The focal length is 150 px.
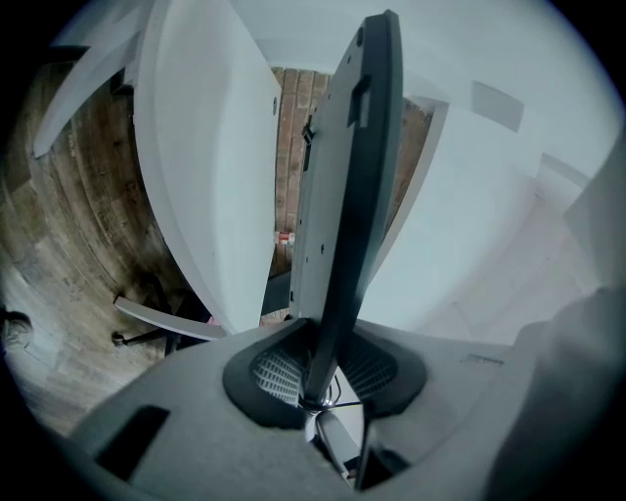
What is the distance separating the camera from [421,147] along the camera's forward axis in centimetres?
61.1

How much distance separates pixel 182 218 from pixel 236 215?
0.174m

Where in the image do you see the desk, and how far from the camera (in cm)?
[206,146], 16.1 cm

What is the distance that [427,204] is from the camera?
651 mm

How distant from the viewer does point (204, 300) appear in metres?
0.250

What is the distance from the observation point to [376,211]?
5.5 cm

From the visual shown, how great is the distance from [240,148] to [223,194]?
0.123m

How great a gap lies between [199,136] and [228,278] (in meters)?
0.271

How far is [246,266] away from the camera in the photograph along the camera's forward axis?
42.4 centimetres

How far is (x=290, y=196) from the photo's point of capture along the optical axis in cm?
76.3

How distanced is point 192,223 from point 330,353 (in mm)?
225

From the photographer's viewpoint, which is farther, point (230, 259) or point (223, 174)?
point (230, 259)

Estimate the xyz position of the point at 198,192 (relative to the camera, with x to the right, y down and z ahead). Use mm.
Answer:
(-167, -82, 170)

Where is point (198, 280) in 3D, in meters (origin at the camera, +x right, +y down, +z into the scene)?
(-0.195, 0.050, 0.205)

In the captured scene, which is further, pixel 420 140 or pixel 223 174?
pixel 420 140

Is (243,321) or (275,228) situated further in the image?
(275,228)

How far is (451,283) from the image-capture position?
1.118 m

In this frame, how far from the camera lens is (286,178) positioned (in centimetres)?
70.1

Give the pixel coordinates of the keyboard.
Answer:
[343,197]
